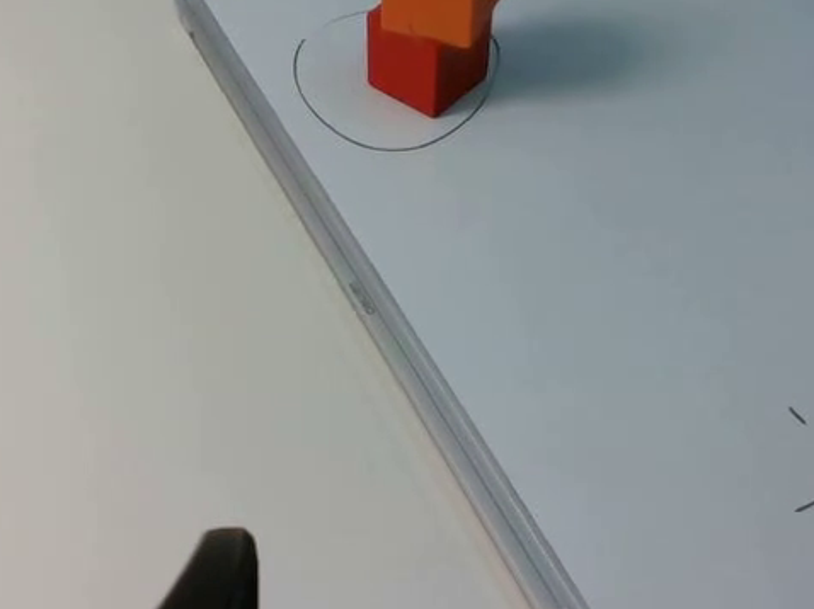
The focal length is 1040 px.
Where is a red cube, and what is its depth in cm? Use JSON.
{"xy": [424, 72], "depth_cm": 56.8}
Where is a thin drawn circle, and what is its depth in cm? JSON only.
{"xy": [496, 50], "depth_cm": 62.9}
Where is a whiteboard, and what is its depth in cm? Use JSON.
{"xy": [610, 259], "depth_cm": 51.3}
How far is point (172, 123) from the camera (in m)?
0.60
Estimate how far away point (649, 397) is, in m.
0.46
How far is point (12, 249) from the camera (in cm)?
54.1
